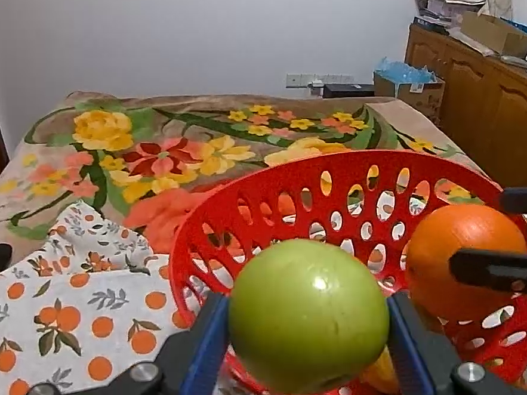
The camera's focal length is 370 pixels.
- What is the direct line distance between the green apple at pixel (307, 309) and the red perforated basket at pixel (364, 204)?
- Roughly 23.6 centimeters in a straight line.
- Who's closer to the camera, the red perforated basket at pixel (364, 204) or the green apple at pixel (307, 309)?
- Going with the green apple.
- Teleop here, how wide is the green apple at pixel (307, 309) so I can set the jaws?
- About 4.6 centimeters.
